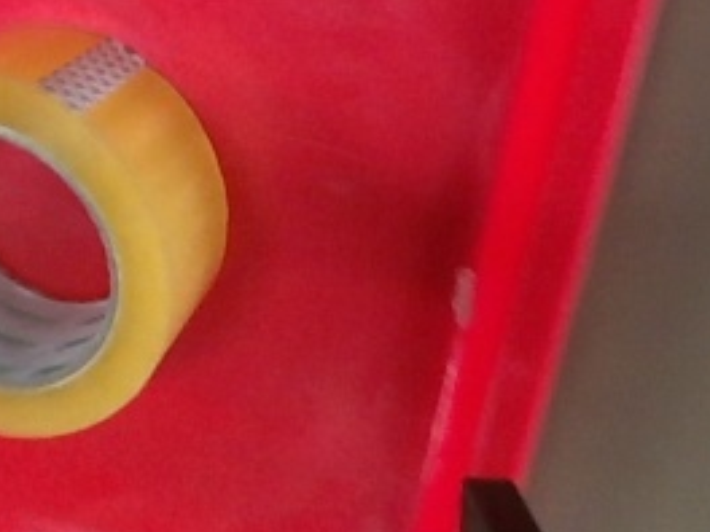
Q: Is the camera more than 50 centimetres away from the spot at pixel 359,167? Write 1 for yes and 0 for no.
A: 0
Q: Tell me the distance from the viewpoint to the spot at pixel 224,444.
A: 35.5 centimetres
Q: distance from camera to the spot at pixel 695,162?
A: 27.8 centimetres
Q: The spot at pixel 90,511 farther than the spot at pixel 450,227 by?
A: 8.4 centimetres
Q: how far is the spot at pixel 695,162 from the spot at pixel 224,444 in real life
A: 17.5 centimetres
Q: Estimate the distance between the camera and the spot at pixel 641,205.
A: 28.6 centimetres
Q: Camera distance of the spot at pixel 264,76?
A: 29.0 centimetres
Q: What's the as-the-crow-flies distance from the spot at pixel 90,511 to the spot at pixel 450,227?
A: 17.9 centimetres
